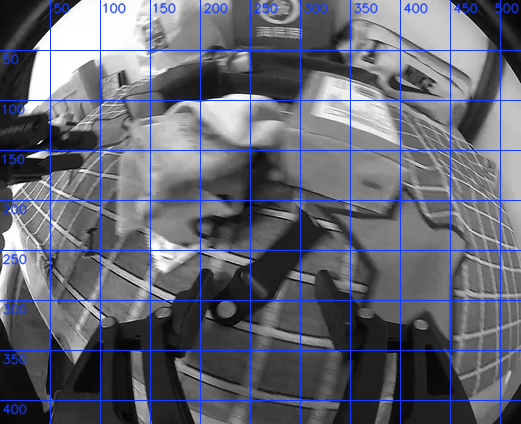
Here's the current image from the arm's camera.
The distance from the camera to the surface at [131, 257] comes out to 12.5 cm.
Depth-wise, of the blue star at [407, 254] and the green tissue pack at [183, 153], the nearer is the green tissue pack.
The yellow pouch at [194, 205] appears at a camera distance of 11.1 cm.
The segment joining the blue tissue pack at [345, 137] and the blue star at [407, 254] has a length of 9.7 cm.
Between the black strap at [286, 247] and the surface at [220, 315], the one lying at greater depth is the black strap at [286, 247].
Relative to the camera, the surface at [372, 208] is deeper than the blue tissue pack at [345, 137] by 3.5 cm.
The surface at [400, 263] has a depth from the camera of 12.0 cm.
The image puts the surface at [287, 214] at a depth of 14.2 cm.
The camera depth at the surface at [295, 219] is 14.0 cm.
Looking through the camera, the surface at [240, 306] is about 11.0 cm away.
